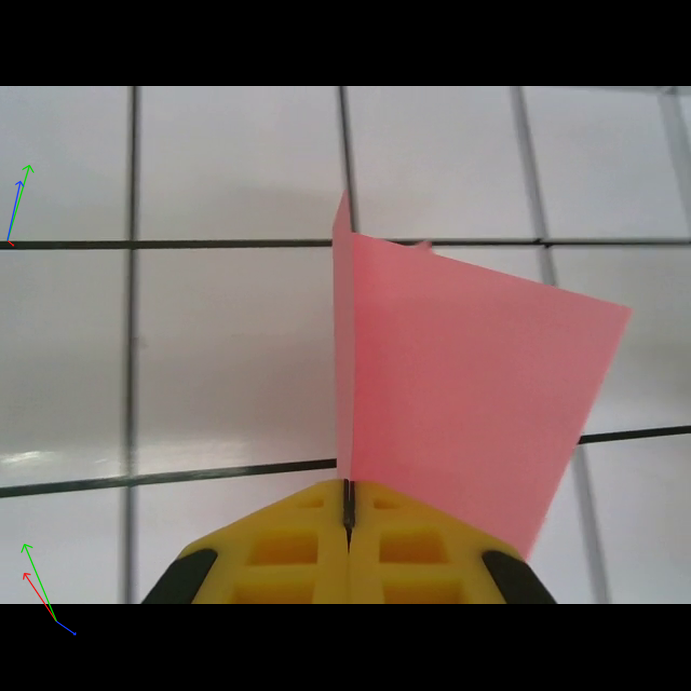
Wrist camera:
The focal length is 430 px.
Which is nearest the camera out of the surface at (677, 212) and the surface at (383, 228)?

The surface at (383, 228)

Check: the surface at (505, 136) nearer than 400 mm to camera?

Yes

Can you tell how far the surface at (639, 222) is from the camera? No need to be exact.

232 mm

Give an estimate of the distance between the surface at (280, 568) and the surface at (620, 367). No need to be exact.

215 mm

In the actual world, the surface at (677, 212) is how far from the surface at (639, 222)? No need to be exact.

27 mm

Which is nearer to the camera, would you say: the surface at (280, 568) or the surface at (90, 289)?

The surface at (280, 568)

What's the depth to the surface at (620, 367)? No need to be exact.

214 mm

